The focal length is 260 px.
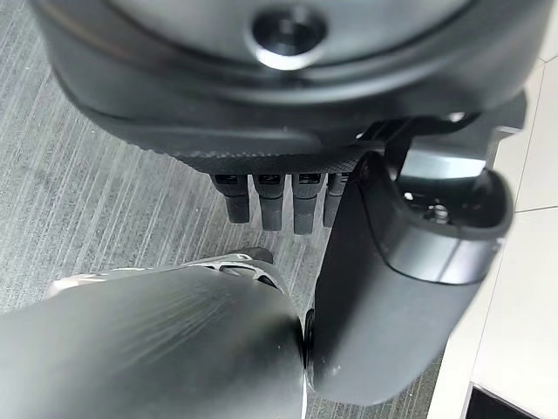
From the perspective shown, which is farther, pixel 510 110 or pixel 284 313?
pixel 284 313

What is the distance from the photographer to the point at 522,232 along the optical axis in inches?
22.34

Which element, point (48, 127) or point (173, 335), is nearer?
point (173, 335)

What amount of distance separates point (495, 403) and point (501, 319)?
0.527 feet

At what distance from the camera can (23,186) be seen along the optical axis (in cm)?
49.2

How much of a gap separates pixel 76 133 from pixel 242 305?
62.6cm

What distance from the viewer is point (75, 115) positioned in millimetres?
514

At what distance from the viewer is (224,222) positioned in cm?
58.1

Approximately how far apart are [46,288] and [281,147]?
654 millimetres

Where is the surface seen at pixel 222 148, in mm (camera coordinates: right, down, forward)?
(-18, -18, 67)

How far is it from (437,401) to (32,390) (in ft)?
2.648

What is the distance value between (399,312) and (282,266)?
0.553m

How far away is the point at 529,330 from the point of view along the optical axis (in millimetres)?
494

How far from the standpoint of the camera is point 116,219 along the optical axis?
530mm

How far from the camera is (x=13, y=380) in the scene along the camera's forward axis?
0.138 ft

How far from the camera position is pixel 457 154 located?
5.3 centimetres

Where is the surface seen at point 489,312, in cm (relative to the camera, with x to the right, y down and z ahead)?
(43.3, 20.1, 57.8)

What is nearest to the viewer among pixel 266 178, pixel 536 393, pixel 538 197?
pixel 266 178

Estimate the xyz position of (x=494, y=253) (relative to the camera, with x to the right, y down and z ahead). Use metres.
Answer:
(0.042, 0.007, 0.055)

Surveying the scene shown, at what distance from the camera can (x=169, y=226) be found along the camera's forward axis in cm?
55.4

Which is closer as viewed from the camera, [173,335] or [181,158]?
[173,335]

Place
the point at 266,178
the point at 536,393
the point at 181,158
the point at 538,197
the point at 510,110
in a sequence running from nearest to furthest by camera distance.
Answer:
the point at 510,110 → the point at 181,158 → the point at 266,178 → the point at 536,393 → the point at 538,197

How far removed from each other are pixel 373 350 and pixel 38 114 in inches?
27.71
